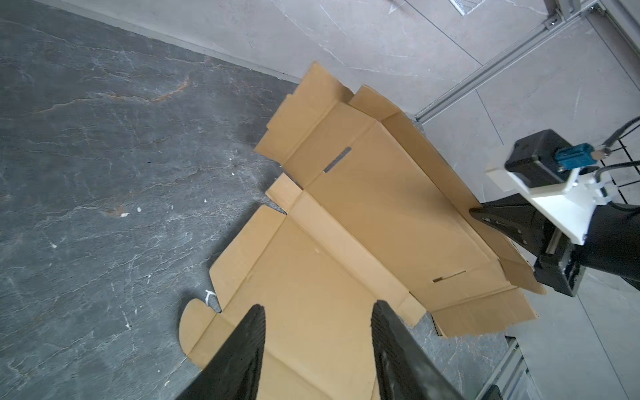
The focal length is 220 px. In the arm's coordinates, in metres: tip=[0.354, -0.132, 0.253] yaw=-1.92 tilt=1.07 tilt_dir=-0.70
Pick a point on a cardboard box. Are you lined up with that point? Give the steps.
Cardboard box: pixel (376, 234)
Going straight down, the gripper lands at: (213, 321)
Error right in the image ≈ 0.232 m
Error up in the image ≈ 0.123 m
Image right, in the arm's axes = (cos(yaw), sin(yaw)) = (cos(-1.92), sin(-1.92)) = (-0.342, -0.940)
Image up, in the arm's axes = (-sin(yaw), cos(yaw)) = (0.940, -0.342)
Move = error right · image right + error up · image up = 0.232 · (-0.342, -0.940) + 0.123 · (0.940, -0.342) = (0.036, -0.260) m
New position = tip + move = (0.354, -0.132) + (0.036, -0.260) = (0.390, -0.392) m
Distance to move = √(0.036² + (-0.260)²) = 0.262 m
Lined up (within 0.02 m)? 0.262 ≥ 0.02, so no
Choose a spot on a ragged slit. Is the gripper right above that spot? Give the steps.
Ragged slit: pixel (345, 152)
Going straight down, the gripper lands at: (213, 321)
Error right in the image ≈ 0.116 m
Error up in the image ≈ 0.199 m
Image right, in the arm's axes = (cos(yaw), sin(yaw)) = (cos(-1.92), sin(-1.92)) = (-0.342, -0.940)
Image up, in the arm's axes = (-sin(yaw), cos(yaw)) = (0.940, -0.342)
Move = error right · image right + error up · image up = 0.116 · (-0.342, -0.940) + 0.199 · (0.940, -0.342) = (0.147, -0.177) m
New position = tip + move = (0.354, -0.132) + (0.147, -0.177) = (0.501, -0.309) m
Distance to move = √(0.147² + (-0.177)²) = 0.230 m
Lined up (within 0.02 m)? 0.230 ≥ 0.02, so no
